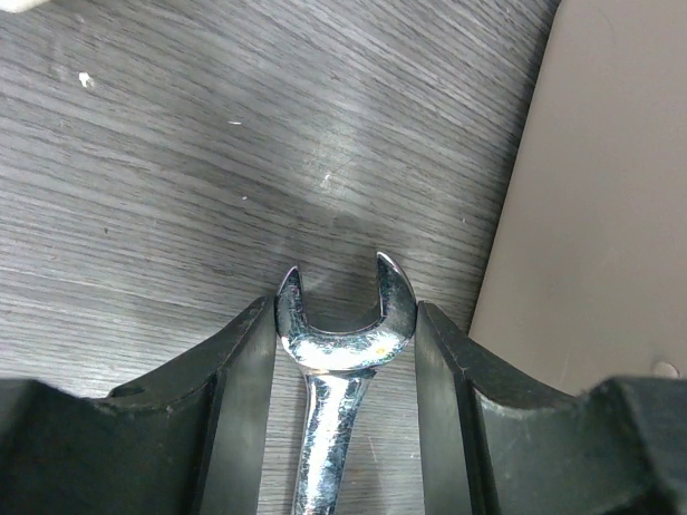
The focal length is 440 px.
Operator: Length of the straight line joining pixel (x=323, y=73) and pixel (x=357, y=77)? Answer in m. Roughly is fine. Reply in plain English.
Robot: My estimate is 0.01 m.
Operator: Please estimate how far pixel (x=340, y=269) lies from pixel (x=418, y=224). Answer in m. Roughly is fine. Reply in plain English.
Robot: Just about 0.03 m.
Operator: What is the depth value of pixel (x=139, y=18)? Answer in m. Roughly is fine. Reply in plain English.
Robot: Depth: 0.10 m.
